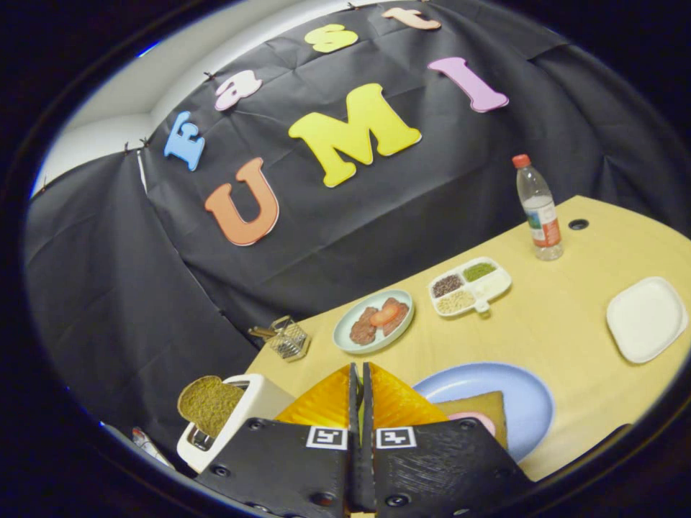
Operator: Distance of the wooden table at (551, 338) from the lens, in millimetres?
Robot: About 203 millimetres
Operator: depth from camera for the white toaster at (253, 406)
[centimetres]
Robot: About 18.2 centimetres
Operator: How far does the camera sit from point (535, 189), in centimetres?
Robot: About 29.3 centimetres
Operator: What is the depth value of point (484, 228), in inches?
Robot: About 27.0 inches
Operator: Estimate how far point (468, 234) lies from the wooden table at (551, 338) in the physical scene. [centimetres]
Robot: About 56.4 centimetres
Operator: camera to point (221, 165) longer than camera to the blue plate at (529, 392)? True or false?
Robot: True
